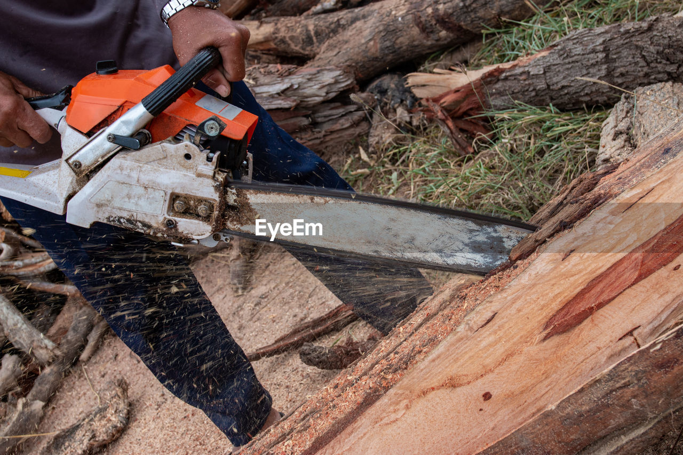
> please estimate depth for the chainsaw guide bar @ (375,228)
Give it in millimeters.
Roughly 762 millimeters.
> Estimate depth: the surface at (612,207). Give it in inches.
It's roughly 28.0 inches from the lens.
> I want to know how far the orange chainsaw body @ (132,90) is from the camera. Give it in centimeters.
77.4 centimeters from the camera.
